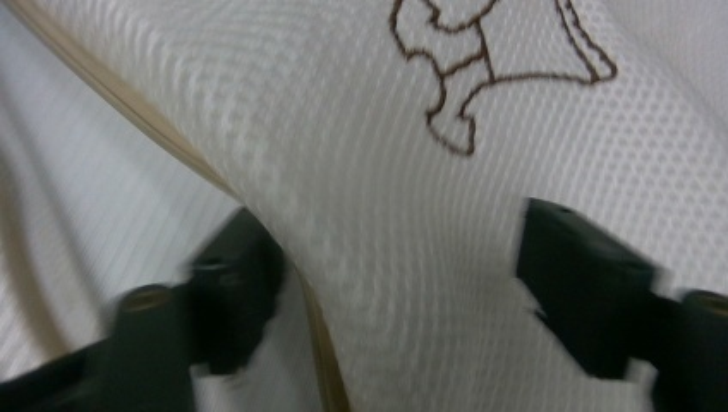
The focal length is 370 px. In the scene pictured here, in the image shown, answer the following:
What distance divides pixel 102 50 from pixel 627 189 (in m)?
0.18

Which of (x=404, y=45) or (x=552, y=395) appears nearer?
(x=552, y=395)

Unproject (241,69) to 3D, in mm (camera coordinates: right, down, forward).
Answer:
(-30, -34, 93)

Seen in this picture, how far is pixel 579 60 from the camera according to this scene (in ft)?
0.50

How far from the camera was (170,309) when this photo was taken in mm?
60

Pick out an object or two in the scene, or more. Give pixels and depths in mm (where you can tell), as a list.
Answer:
- mesh [387, 213]
- tan hem [321, 344]: 92 mm

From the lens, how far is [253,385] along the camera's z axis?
0.09m

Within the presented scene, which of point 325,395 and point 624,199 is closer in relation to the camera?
point 325,395

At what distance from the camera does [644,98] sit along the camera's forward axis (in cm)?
15.1

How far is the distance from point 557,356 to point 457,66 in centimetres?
10.5

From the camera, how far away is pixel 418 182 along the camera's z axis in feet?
0.35

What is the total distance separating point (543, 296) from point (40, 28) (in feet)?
0.46

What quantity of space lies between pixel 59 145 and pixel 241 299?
89 mm

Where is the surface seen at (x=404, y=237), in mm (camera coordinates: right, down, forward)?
(11, 8, 97)

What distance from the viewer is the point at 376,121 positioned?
108 millimetres

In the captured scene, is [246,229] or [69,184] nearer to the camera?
[246,229]

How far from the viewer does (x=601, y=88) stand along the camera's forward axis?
0.496ft

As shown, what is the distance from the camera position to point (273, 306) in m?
0.09
